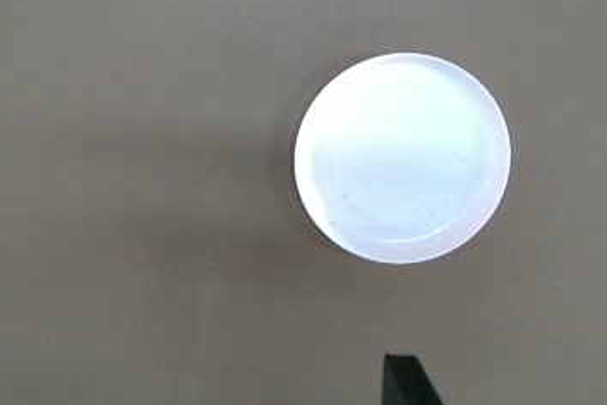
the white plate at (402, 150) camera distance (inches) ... 22.8
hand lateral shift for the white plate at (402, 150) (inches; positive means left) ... -6.2
